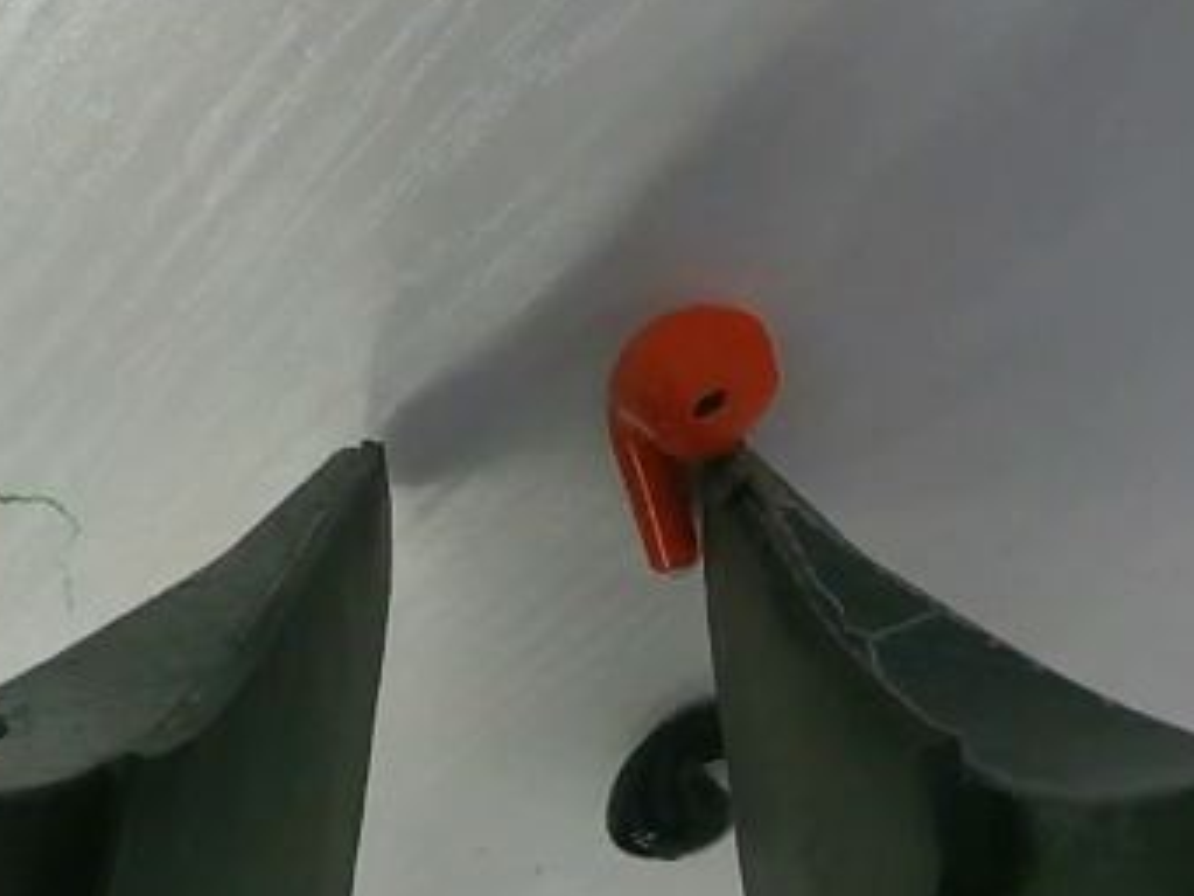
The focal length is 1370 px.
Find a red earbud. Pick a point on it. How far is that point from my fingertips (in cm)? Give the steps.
Where the fingertips would meet: at (546, 474), depth ≈ 14.9 cm
Red earbud: at (698, 376), depth ≈ 14.2 cm
Forward = object depth - fingertip depth = 14.2 - 14.9 = -0.7 cm
Right of the fingertips ≈ 1.6 cm
Down from the fingertips ≈ -1.1 cm
Distance = √(forward² + right² + down²) = √((-0.7)² + 1.6² + (-1.1)²) = 2.1 cm
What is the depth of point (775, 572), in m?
0.105
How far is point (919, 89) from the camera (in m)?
0.132
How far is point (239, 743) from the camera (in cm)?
7.9
